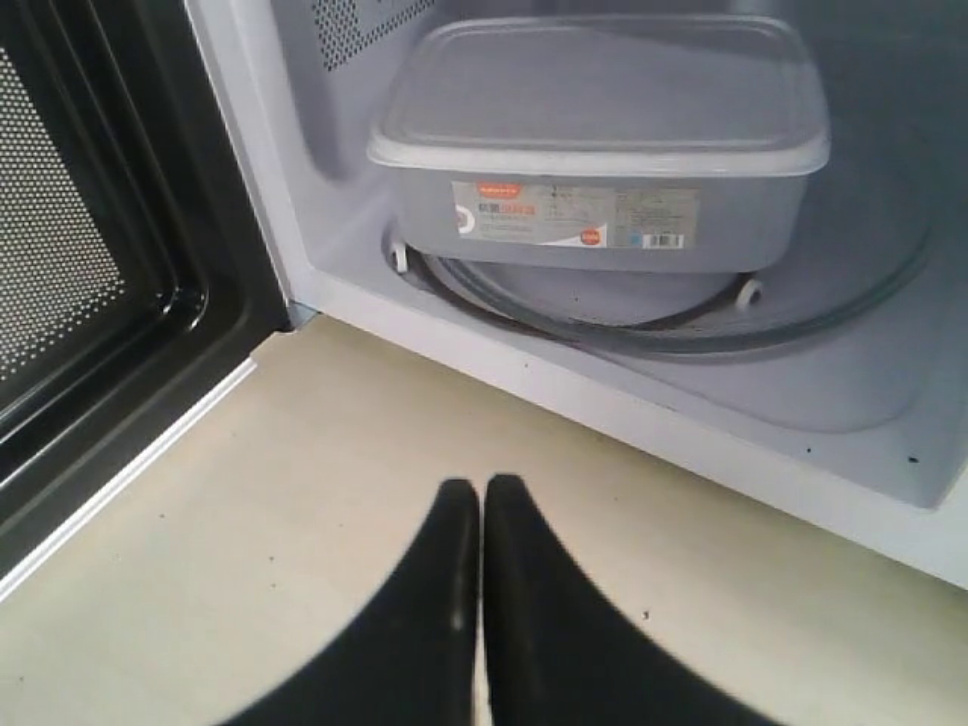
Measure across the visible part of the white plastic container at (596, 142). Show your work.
True size ~ 17.9 cm
Opposite edges: (368, 144), (829, 144)
Size in pixels = 829 - 368 = 461 px
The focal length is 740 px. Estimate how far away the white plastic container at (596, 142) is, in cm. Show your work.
Depth = focal length * true size / size in pixels = 740 * 17.9 / 461 = 28.7 cm
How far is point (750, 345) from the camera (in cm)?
30.6
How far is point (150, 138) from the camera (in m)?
0.291
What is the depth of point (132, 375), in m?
0.314
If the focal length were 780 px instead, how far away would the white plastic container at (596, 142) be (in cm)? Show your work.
Depth = focal length * true size / size in pixels = 780 * 17.9 / 461 = 30.3 cm
